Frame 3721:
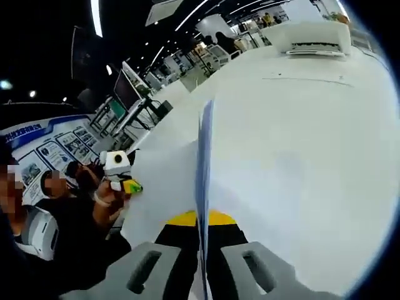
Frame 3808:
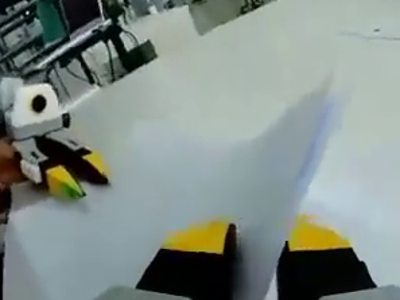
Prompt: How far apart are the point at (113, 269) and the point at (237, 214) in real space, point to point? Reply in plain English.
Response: Looks like 4.2 inches.

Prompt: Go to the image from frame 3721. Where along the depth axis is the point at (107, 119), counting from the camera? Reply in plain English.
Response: Somewhere near 161.7 inches.

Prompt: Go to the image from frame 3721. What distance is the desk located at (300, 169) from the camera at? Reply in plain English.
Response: 5.1 inches.

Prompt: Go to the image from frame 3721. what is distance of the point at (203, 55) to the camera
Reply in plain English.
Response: Close to 141.2 inches.

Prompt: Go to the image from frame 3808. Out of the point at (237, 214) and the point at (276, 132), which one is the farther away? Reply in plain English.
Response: the point at (276, 132)

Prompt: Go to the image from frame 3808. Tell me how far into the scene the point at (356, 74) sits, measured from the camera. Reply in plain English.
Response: 11.0 inches.

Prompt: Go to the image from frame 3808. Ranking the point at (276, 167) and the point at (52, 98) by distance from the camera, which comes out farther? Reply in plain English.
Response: The point at (52, 98) is the more distant one.

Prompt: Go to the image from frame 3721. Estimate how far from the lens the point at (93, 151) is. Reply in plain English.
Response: It's roughly 106.5 inches from the lens.

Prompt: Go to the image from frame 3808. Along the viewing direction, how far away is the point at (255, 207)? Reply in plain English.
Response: It's roughly 7.7 inches from the lens.

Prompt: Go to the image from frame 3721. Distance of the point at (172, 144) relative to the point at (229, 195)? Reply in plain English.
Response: ~10.2 inches

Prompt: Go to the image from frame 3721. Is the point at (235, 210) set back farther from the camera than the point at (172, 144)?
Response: no

